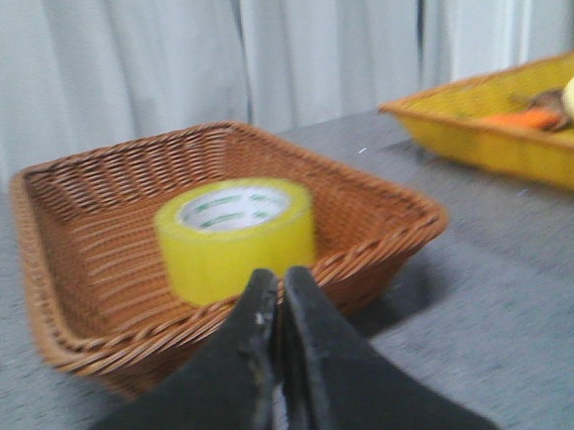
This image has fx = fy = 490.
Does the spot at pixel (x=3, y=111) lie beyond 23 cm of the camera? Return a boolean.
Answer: True
